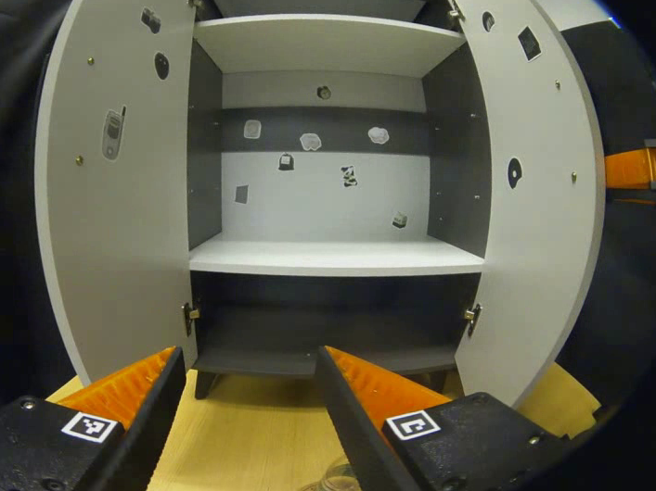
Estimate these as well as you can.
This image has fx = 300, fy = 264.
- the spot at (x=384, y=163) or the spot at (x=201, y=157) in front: the spot at (x=201, y=157)
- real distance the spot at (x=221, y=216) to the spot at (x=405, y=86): 22.5 in
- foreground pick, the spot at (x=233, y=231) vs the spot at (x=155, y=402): the spot at (x=155, y=402)
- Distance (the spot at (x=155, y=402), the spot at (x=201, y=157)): 18.6 in
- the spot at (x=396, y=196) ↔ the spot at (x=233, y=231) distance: 15.3 in
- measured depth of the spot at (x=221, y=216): 24.7 in
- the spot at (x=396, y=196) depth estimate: 26.5 in
